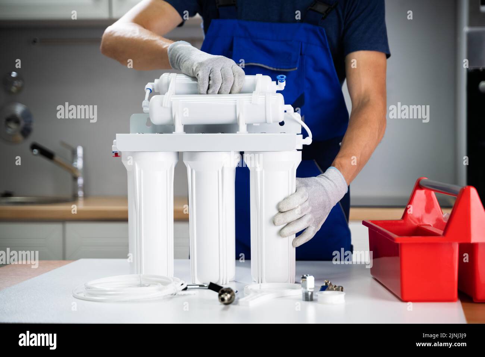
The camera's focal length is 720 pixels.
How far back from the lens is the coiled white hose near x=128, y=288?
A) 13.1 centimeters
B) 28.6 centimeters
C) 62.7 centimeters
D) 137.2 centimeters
D
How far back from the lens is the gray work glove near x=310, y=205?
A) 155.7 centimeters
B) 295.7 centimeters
A
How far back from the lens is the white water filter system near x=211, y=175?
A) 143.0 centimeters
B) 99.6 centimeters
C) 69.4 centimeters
A
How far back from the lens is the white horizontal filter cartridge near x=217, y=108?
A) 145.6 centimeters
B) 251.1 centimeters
A
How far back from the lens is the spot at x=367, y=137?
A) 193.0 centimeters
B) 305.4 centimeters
A
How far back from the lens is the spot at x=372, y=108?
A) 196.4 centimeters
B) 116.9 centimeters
A
